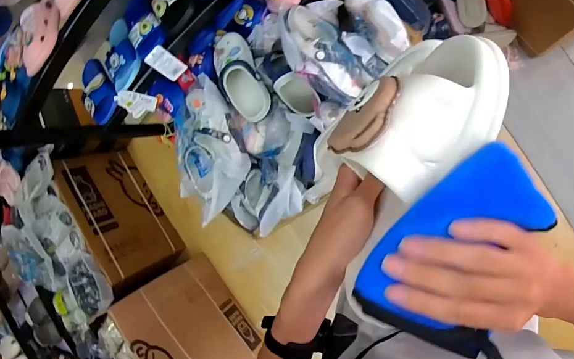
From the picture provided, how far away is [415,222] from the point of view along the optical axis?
0.772 feet

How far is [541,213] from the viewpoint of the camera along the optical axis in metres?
0.223

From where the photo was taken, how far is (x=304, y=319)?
1.210 ft

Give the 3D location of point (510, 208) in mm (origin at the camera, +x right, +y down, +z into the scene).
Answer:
(147, 20, 219)

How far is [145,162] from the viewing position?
199.1 cm

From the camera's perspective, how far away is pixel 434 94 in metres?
0.244

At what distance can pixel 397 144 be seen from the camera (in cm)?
25.1

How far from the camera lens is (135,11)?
0.768 meters

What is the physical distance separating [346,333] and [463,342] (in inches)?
7.39

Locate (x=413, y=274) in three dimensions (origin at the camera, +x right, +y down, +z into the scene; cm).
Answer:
(8.1, 6.3, 23.4)

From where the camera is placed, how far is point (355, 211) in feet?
1.038

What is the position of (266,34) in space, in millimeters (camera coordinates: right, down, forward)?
(-60, -321, 817)

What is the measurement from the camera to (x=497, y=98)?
23.6 cm
